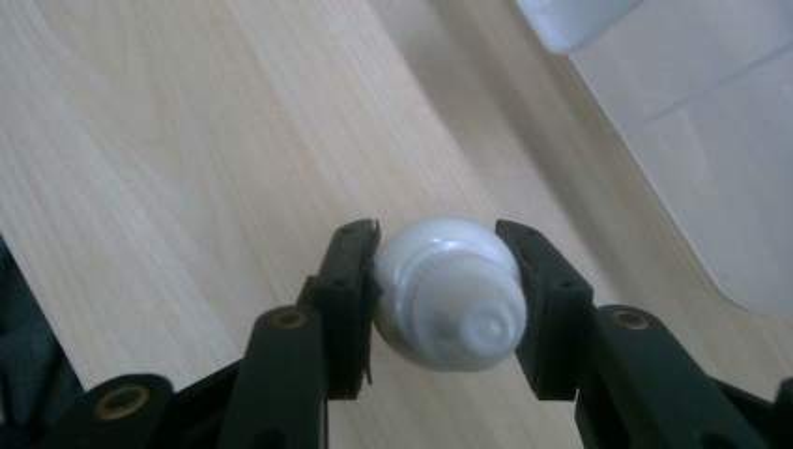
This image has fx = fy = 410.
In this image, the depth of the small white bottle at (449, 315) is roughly 7.1 centimeters.
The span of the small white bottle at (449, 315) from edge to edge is 2.7 centimeters.
